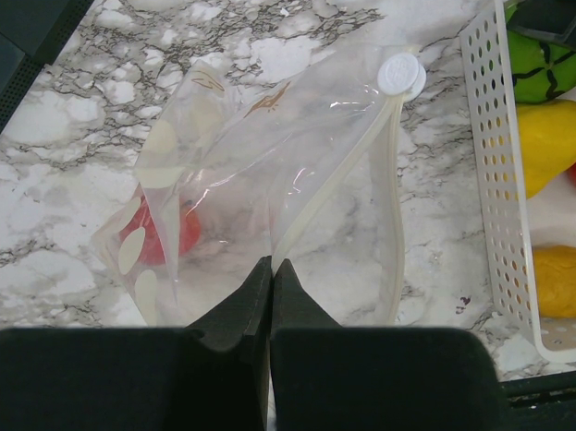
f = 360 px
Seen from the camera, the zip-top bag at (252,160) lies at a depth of 35 cm.
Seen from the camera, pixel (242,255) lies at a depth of 36 cm.
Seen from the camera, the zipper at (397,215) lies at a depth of 35 cm.
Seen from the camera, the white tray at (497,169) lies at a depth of 29 cm.
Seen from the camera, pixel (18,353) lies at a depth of 3 cm.
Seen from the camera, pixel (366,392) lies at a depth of 3 cm.
